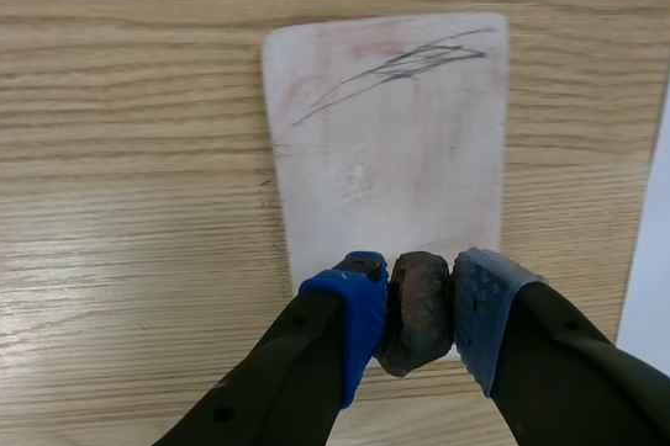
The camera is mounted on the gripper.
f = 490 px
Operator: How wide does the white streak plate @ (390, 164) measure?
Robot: Something like 0.057 m.
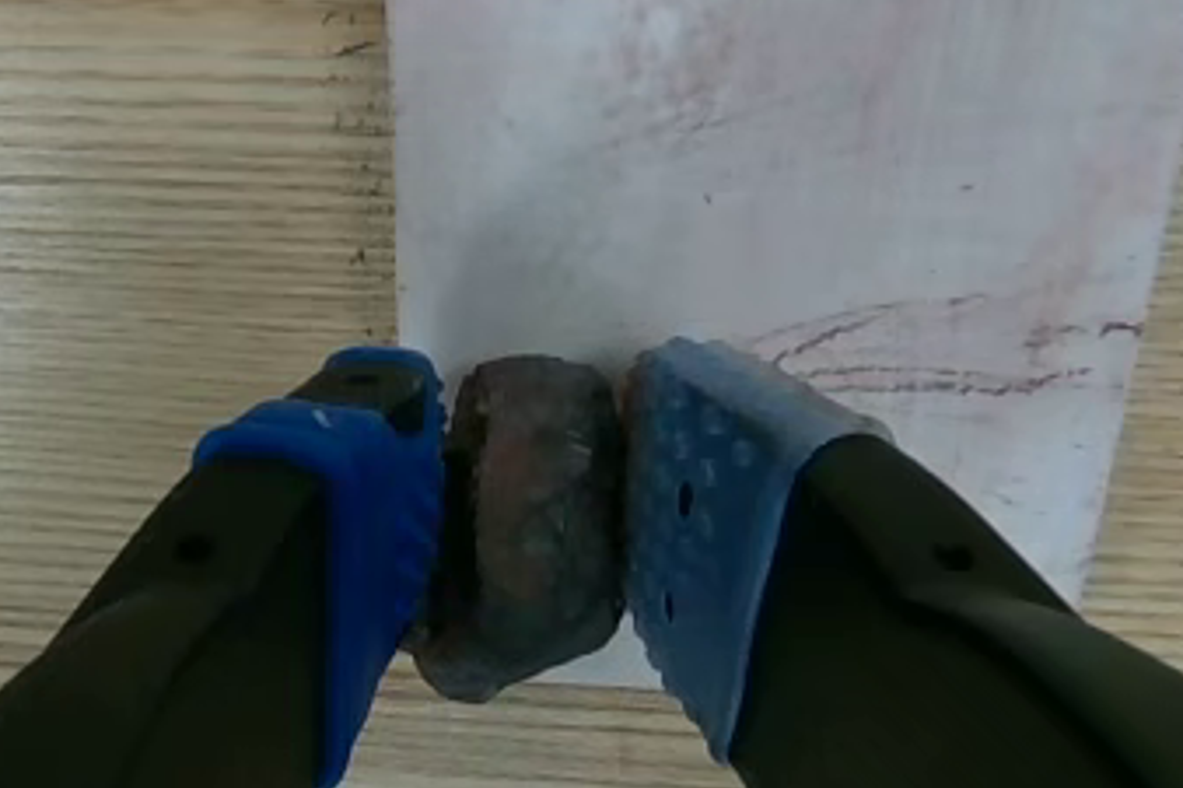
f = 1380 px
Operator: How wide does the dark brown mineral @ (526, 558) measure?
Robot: Something like 0.017 m.
